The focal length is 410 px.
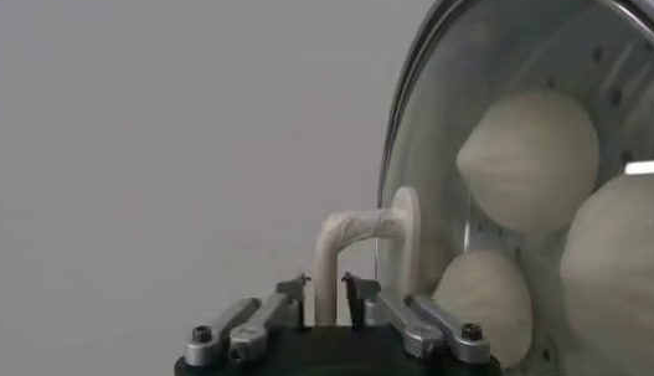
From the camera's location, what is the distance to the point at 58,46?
445mm

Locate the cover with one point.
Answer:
[451, 87]

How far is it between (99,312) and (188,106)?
0.840 feet

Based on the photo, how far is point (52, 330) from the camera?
0.44m

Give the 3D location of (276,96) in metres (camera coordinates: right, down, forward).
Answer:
(-0.061, -0.108, 0.478)

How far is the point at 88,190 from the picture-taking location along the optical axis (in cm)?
44.7

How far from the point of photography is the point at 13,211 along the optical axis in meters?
0.43

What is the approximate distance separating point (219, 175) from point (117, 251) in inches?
5.68

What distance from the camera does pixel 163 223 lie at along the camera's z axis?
46.0 centimetres

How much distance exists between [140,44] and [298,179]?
0.790 feet

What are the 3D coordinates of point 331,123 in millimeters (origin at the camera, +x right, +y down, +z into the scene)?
(5, -76, 485)

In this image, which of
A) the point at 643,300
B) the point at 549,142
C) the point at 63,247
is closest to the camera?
the point at 643,300

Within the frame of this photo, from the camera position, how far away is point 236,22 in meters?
0.47

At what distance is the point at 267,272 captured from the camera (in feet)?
1.56

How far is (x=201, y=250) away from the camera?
0.47 meters

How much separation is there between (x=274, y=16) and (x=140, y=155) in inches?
8.88

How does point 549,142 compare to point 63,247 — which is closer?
point 549,142

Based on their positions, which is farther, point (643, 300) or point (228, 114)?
point (228, 114)

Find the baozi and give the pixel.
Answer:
(528, 161)
